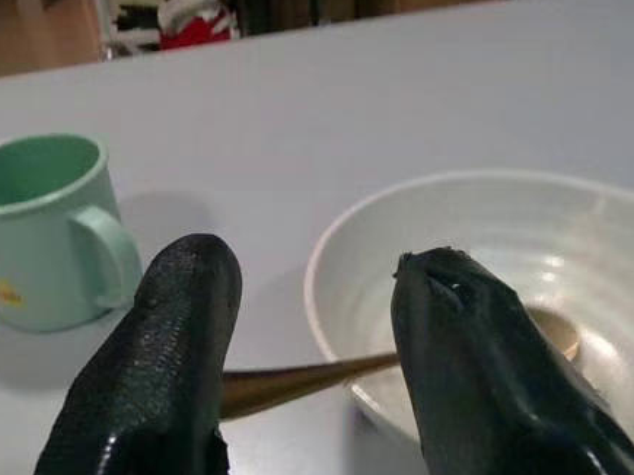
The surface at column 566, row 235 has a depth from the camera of 28 cm.
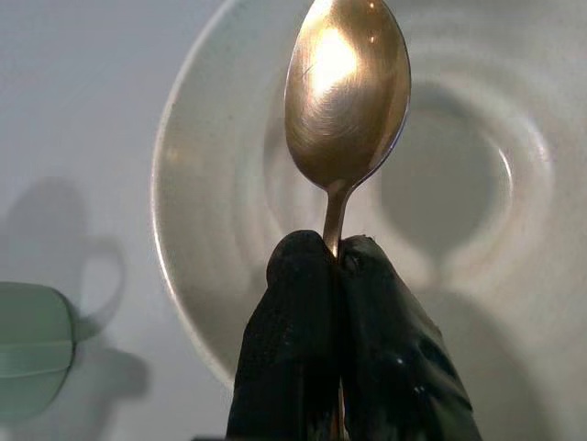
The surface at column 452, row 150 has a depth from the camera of 14 cm.
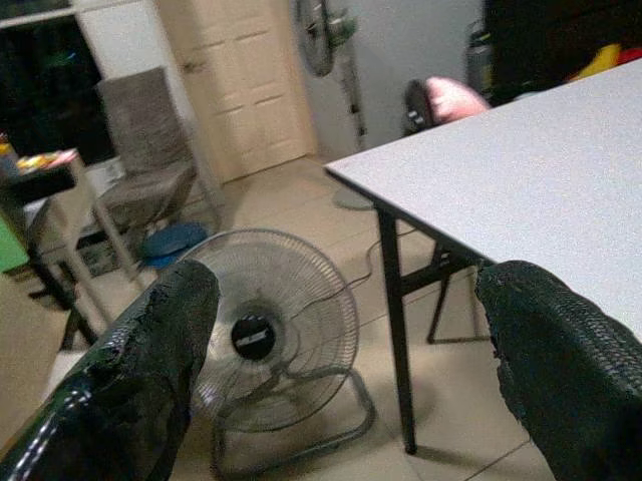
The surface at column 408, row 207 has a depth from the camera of 42 cm.
